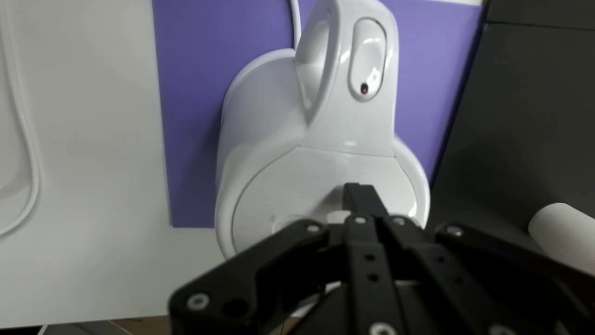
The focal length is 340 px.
Which is the far one, the point at (345, 243) or the long oval switch seen at (369, 51)? Answer in a sentence. Answer: Looking at the point at (345, 243) and the long oval switch seen at (369, 51), the one further back is the long oval switch seen at (369, 51).
What is the Euclidean distance between the point at (355, 192) and the long oval switch seen at (369, 51)? Report lengths in m. Answer in a sentence. Answer: The estimated distance from the long oval switch seen at (369, 51) to the point at (355, 192) is 0.065 metres.
How far off is the point at (501, 202) from the point at (370, 217)? Report lengths in m. Answer in a sentence. Answer: The distance separating the point at (370, 217) and the point at (501, 202) is roughly 0.375 metres.
